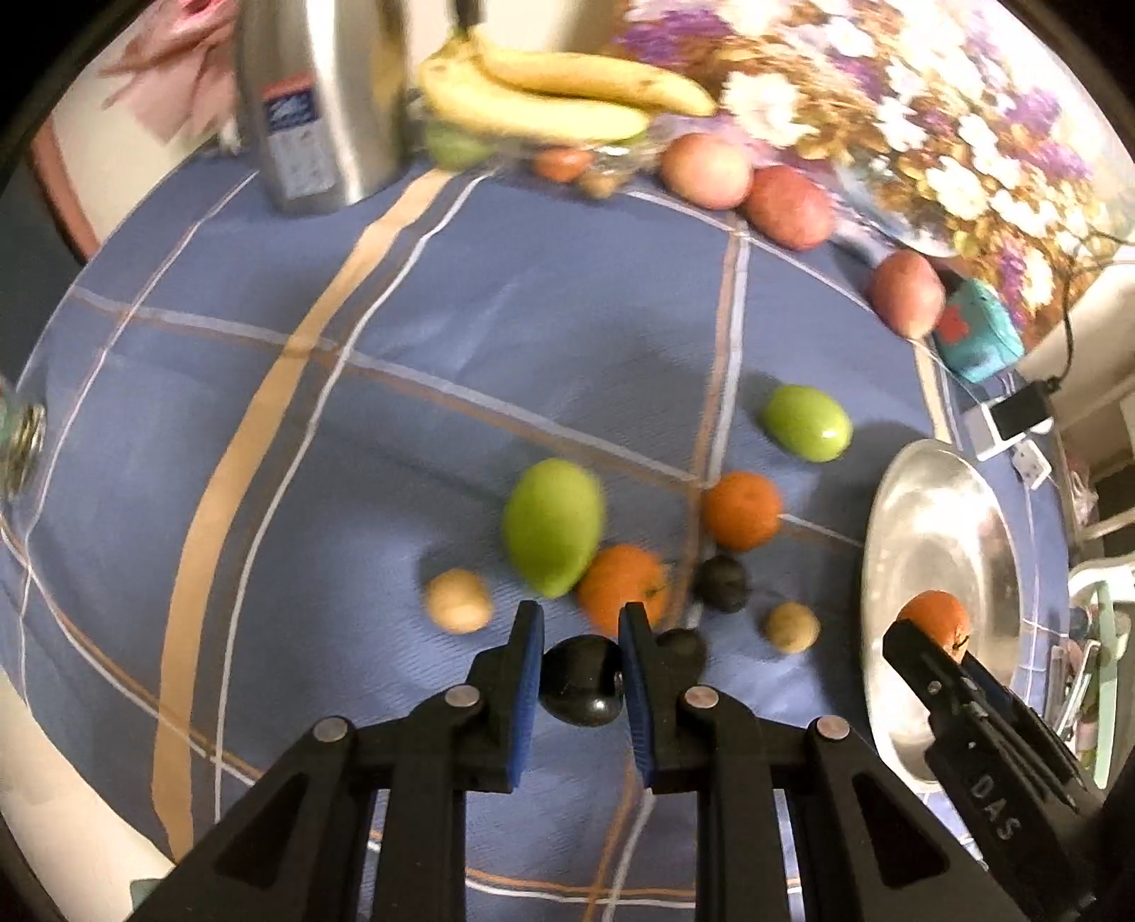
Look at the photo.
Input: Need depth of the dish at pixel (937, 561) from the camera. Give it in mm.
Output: 227 millimeters or so.
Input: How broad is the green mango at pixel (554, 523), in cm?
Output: That'd be about 3.9 centimeters.
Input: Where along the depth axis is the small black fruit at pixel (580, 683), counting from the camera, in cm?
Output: About 10.3 centimeters.
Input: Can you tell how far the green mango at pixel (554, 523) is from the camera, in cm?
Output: Around 15.8 centimeters.
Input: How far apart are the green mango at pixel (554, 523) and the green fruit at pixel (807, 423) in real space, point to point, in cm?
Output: They're about 14.2 centimeters apart.
